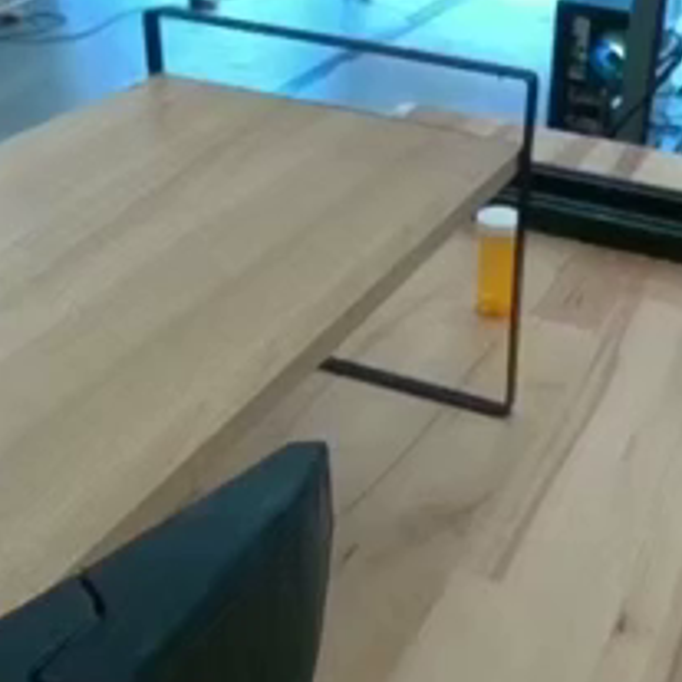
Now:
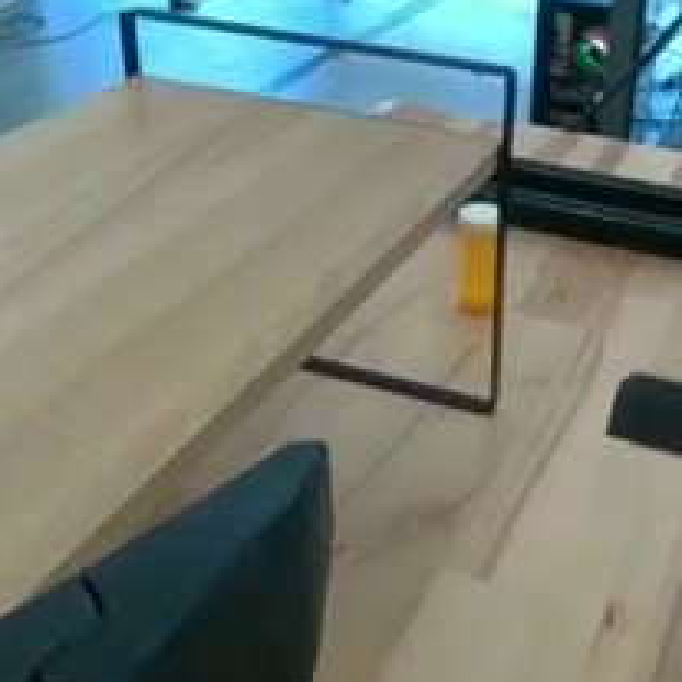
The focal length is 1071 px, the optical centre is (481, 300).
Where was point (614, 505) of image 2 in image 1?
[628, 511]
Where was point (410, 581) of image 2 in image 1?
[423, 583]
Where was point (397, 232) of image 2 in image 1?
[417, 233]
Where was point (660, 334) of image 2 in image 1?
[677, 340]
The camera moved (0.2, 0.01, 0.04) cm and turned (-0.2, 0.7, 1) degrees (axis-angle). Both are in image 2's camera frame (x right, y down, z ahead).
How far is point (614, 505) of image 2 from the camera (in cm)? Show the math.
Match in image 1: (628, 511)
Lens distortion: small
Without the rotation = (628, 511) rotated by (0.2, -0.7, -1) degrees = (618, 504)
Disparity in x = 618 - 614 = 4 px, too small to triangulate
Depth ≈ 49.6 cm
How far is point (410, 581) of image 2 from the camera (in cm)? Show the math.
Match in image 1: (423, 583)
Lens distortion: small
Without the rotation = (423, 583) rotated by (0.2, -0.7, -1) degrees = (415, 580)
Disparity in x = 415 - 410 = 5 px, too small to triangulate
Depth ≈ 44.7 cm
